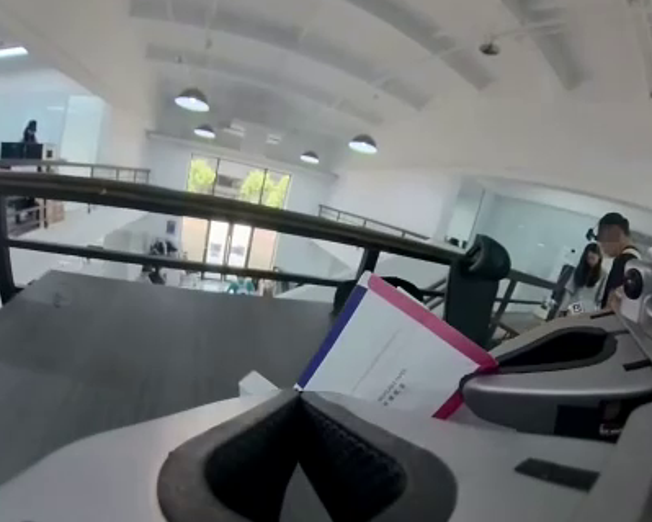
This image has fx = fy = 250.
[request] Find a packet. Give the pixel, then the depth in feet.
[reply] (x=399, y=354), 0.5 ft
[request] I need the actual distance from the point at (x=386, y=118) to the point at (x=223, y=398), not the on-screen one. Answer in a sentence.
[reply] A straight line from the point at (x=386, y=118) to the point at (x=223, y=398) would be 20.1 ft long.
